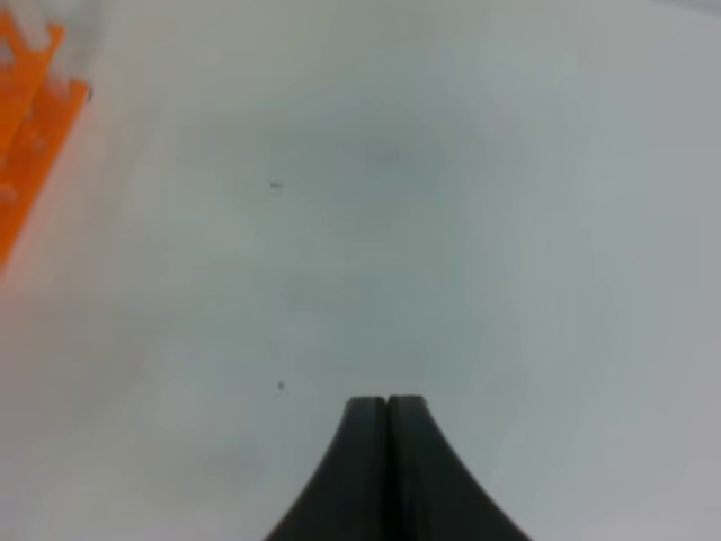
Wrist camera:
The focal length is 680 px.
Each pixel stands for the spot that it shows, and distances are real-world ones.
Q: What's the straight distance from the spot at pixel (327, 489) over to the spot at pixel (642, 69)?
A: ~48.5 cm
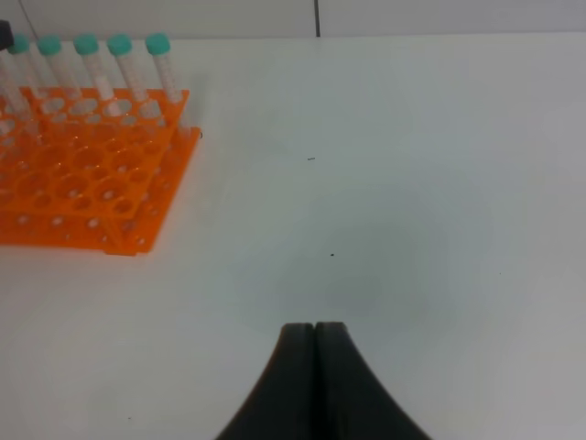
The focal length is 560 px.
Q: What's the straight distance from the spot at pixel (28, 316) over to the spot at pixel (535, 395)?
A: ~39.1 cm
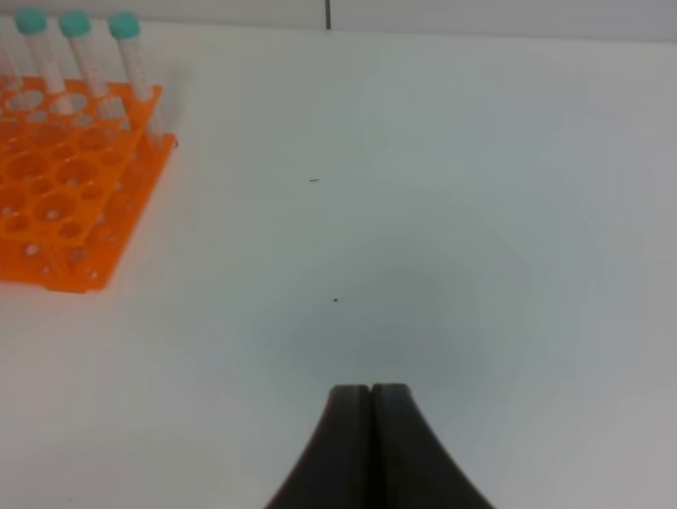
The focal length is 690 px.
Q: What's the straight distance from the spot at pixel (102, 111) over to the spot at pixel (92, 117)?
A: ~1.1 cm
